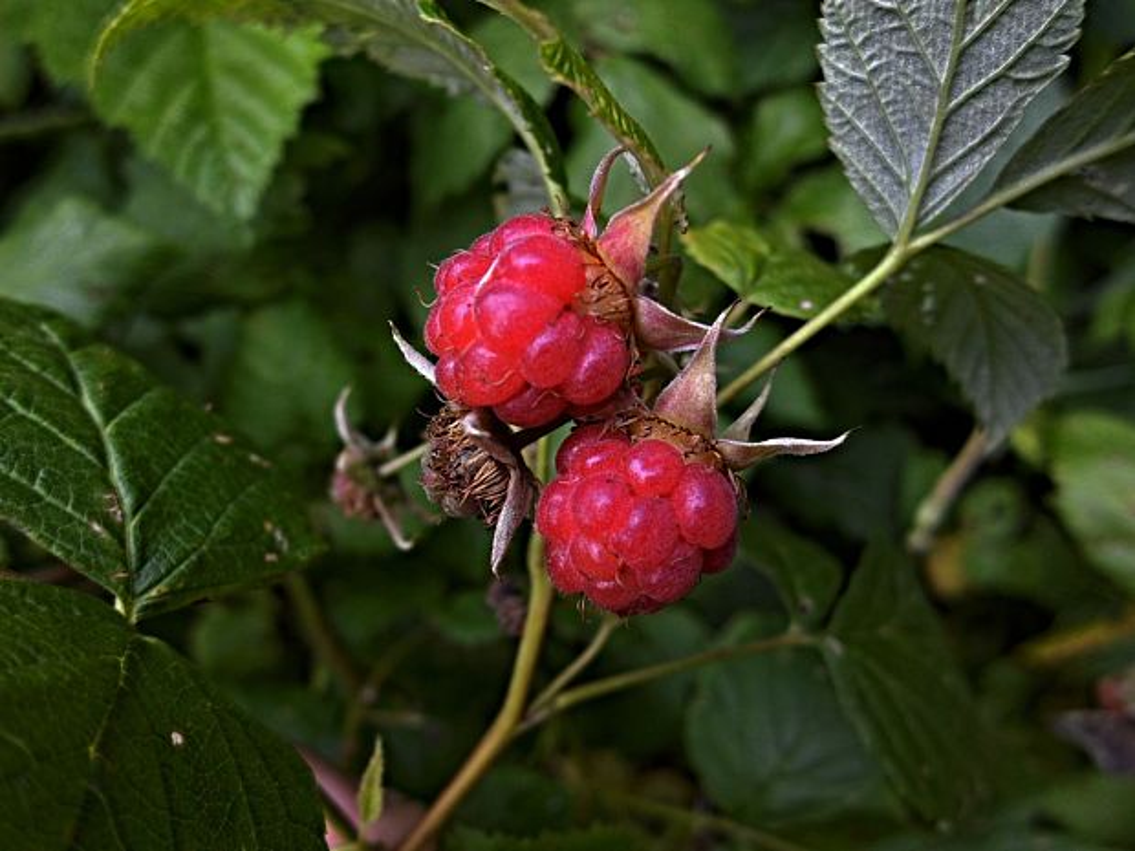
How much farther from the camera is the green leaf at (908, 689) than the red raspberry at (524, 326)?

58 millimetres.

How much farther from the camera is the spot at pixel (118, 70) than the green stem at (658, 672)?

32 millimetres.

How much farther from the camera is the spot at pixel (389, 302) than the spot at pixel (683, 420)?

105 millimetres.

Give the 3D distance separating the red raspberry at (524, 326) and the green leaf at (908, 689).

76 millimetres.

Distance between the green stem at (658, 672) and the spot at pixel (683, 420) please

48 millimetres.

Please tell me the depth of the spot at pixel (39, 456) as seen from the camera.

154 millimetres.

